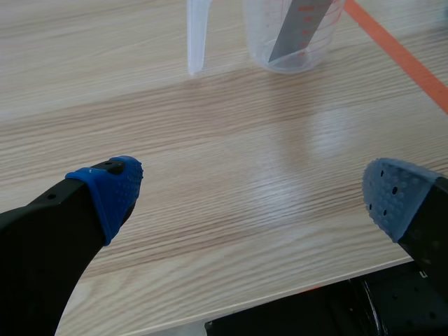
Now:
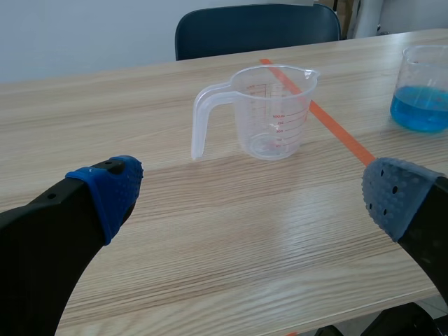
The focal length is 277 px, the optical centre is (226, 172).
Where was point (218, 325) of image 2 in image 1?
[229, 281]
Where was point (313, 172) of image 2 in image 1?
[343, 88]
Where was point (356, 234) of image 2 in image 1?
hidden
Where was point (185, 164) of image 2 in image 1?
[181, 82]
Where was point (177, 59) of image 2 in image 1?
out of view
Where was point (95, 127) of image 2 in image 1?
[67, 38]
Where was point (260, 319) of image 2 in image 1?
[279, 275]
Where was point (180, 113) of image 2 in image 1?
[172, 14]
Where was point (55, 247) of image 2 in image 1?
on the gripper
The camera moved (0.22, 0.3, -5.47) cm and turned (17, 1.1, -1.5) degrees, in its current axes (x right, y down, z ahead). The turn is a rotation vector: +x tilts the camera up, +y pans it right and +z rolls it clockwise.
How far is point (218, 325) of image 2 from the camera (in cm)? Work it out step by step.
In image 1: (229, 281)
Lens distortion: small
Without the rotation = (229, 281) rotated by (-17, -1.1, 1.5) degrees = (219, 392)
Parallax in y = 392 - 325 = 67 px
Pixels from centre = 392 - 172 = 220 px
Depth = (focal length * move down - pixels from centre * move ahead) / parallax = (277 * 0.3 - 220 * (-5.47)) / 67 = (83.1 - (-1203.4)) / 67 = 1286.5 / 67 = 19.2 cm
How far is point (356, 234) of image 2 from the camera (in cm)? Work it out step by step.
In image 1: hidden, so can't triangulate
Depth ~ 24.5 cm
